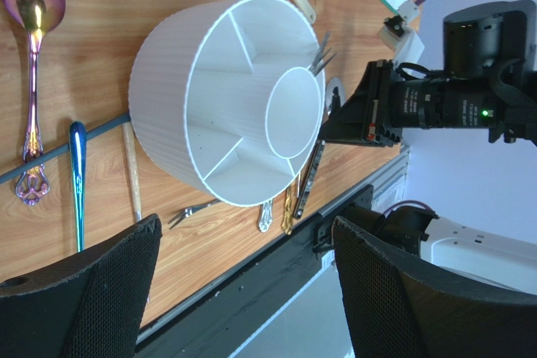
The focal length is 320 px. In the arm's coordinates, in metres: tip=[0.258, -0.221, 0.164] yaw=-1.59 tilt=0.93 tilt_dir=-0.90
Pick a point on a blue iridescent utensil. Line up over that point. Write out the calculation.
Blue iridescent utensil: pixel (77, 179)
Where the gripper would land: (101, 157)
Gap right in the image ≈ -0.024 m
Gap up in the image ≈ -0.008 m
Image right, in the arm's axes = (cos(yaw), sin(yaw)) = (cos(-1.59), sin(-1.59)) = (-0.019, -1.000)
Image up, in the arm's axes = (-sin(yaw), cos(yaw)) = (1.000, -0.019)
Move = gap right × image right + gap up × image up = -0.024 × (-0.019, -1.000) + (-0.008) × (1.000, -0.019) = (-0.008, 0.024) m
Target = tip + move = (0.258, -0.221) + (-0.008, 0.024) = (0.250, -0.197) m
Length of the move = √((-0.008)² + 0.024²) = 0.025 m
Lined up to begin with (within 0.02 m)? 0.025 ≥ 0.02, so no
